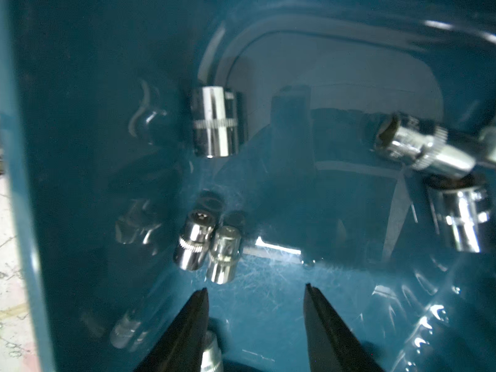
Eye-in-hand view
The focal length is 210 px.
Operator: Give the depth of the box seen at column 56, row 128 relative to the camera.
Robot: 4.7 cm from the camera.
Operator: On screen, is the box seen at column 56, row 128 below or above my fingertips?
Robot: In the frame, the box seen at column 56, row 128 is above the fingertips.
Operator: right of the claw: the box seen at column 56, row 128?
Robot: nope
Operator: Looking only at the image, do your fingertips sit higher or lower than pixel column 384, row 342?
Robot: The fingertips are higher in the image.
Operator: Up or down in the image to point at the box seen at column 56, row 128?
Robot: The answer is up.
